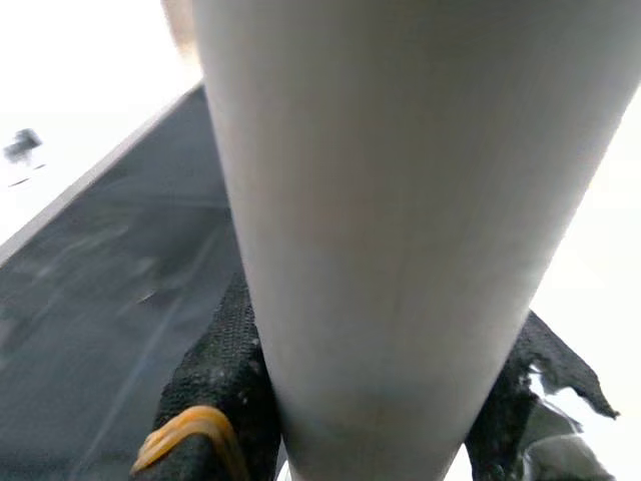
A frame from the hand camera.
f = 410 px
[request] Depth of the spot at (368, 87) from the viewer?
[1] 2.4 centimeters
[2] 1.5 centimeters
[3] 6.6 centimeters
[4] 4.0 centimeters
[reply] 4
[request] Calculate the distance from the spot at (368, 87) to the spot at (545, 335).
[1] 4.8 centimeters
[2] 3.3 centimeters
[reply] 1
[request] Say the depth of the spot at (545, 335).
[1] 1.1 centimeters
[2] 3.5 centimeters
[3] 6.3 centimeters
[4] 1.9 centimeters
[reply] 3
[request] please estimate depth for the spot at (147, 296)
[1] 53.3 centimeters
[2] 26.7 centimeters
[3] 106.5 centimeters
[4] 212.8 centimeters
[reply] 2
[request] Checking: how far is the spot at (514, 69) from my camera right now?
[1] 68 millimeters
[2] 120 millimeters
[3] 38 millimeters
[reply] 3
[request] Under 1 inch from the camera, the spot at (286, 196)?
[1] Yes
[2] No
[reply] 2
